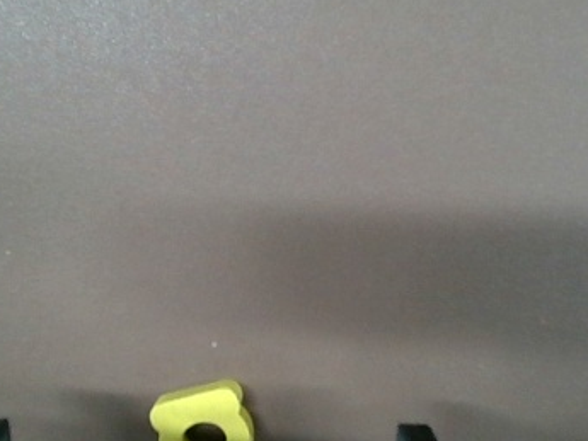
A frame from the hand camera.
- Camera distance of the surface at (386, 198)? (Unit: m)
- 0.168 m.
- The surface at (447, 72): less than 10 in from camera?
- Yes.
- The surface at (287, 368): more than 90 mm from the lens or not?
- Yes.
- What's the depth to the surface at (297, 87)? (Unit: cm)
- 16.5 cm.
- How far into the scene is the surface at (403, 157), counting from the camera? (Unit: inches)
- 6.6 in.
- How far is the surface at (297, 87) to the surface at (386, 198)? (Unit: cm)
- 3.6 cm.
